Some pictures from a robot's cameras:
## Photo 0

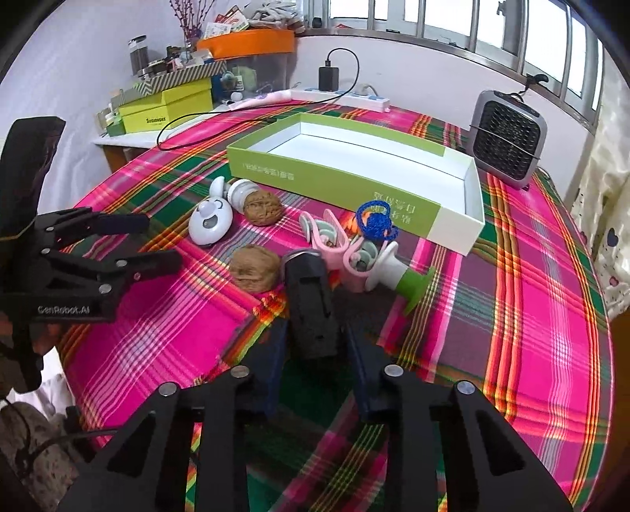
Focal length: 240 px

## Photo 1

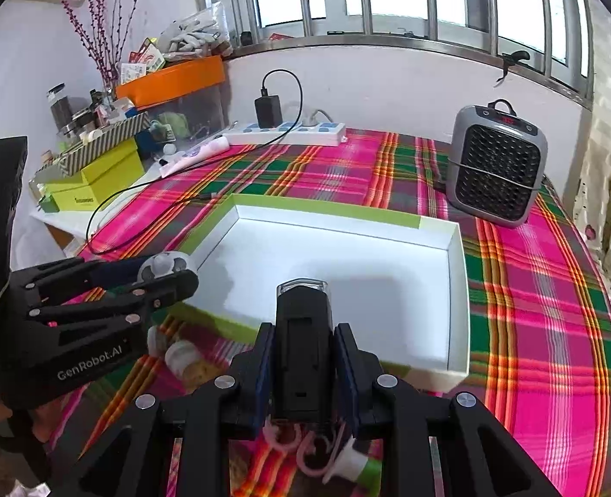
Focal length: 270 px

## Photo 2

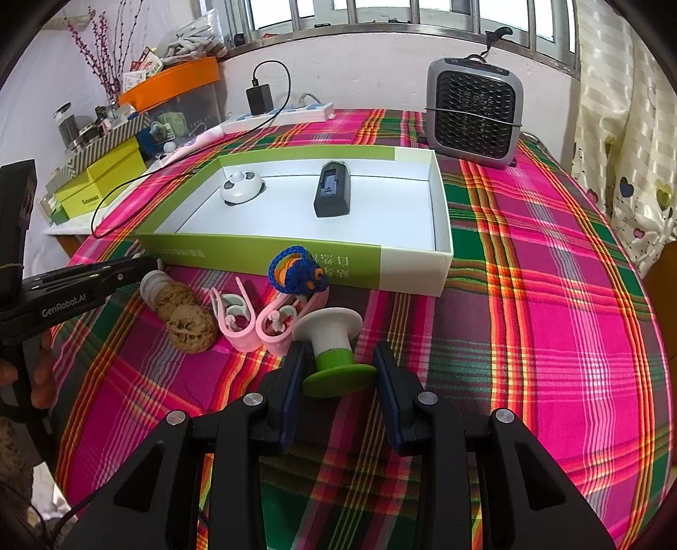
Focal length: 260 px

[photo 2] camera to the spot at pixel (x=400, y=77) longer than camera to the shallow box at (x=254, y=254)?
yes

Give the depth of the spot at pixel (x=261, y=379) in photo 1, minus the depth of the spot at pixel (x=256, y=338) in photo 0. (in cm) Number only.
-4.7

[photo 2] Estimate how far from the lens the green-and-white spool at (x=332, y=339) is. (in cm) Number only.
11.1

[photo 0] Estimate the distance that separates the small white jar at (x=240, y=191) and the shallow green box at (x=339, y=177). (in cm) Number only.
7.9

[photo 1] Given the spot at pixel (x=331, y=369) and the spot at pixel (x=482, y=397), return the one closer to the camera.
spot at pixel (x=331, y=369)

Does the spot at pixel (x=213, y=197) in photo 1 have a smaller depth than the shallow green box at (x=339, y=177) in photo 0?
no

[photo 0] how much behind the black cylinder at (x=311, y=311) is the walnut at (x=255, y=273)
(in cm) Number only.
2.1

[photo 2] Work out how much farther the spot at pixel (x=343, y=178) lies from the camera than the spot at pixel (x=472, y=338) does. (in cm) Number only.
8.1

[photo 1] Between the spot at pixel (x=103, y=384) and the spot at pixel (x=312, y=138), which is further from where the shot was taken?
spot at pixel (x=312, y=138)

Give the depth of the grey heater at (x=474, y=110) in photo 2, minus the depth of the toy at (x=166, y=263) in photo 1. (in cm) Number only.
5.2

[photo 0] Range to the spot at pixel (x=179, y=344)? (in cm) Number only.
12.3

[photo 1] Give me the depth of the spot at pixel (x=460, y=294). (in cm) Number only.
17.6

